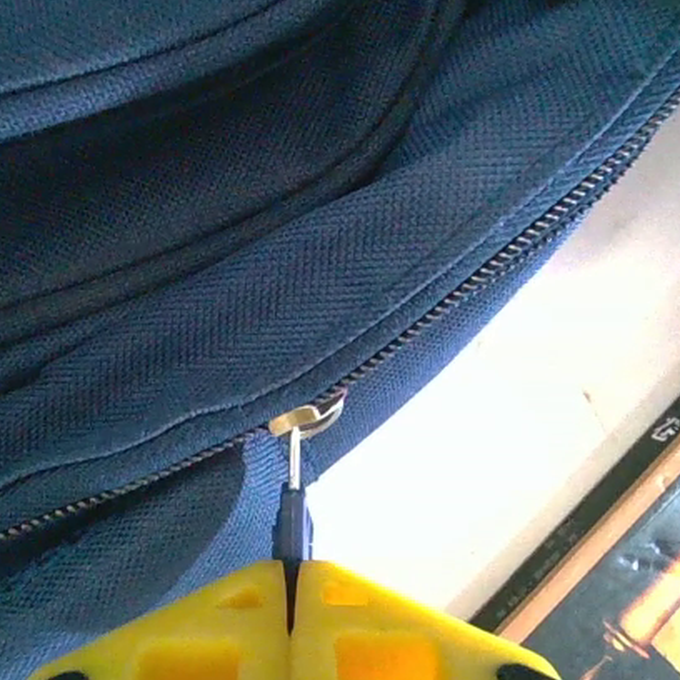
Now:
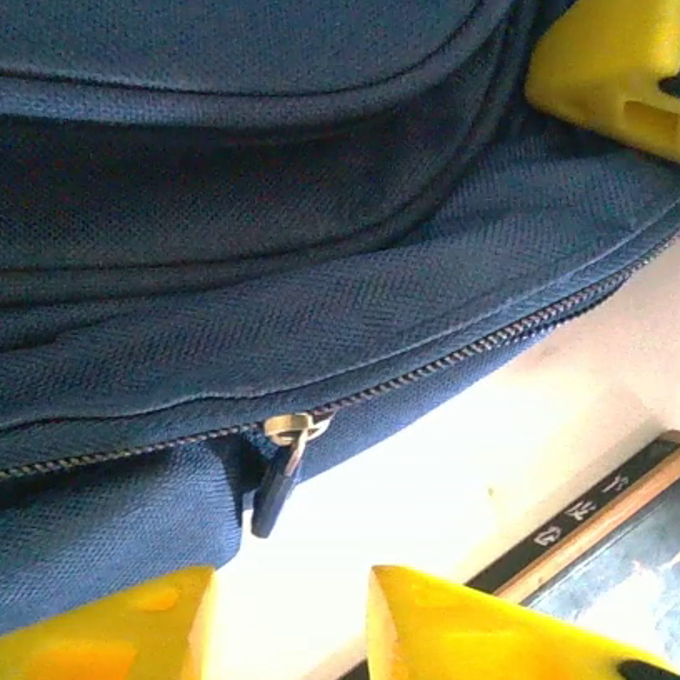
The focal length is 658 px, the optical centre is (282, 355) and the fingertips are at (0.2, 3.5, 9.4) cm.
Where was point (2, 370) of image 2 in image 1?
out of view
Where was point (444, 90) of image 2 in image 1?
out of view
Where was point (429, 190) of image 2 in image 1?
[403, 93]
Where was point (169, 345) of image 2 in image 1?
[152, 358]
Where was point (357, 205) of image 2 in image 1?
[325, 136]
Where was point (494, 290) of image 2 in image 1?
[482, 210]
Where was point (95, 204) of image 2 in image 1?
[48, 225]
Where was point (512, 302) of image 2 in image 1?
[506, 218]
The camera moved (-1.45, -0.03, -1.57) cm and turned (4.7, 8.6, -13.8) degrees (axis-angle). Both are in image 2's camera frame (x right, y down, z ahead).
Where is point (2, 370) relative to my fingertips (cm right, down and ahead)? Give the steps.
Same point in image 1: out of view, so can't triangulate
Depth ≈ 10.4 cm
Right of the camera = (x - centre x) × depth / focal length = (2 - 282) × 10.4 / 658 = -4.4 cm
Down from the camera = (y - centre y) × depth / focal length = (370 - 355) × 10.4 / 658 = 0.2 cm
Offset = (right, down, depth) - fingertips = (-4.4, 0.2, 10.4) - (0.2, 3.5, 9.4) = (-4.6, -3.3, 1.0) cm
If I closed now, would that point be between the fingertips? no
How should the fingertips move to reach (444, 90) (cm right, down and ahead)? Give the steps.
Same point in image 1: out of view, so can't triangulate
Depth ≈ 12.9 cm
Right of the camera = (x - centre x) × depth / focal length = (444 - 282) × 12.9 / 658 = 3.2 cm
Down from the camera = (y - centre y) × depth / focal length = (90 - 355) × 12.9 / 658 = -5.2 cm
Offset = (right, down, depth) - fingertips = (3.2, -5.2, 12.9) - (0.2, 3.5, 9.4) = (3.0, -8.7, 3.5) cm
If I closed now, would that point be between the fingertips? no
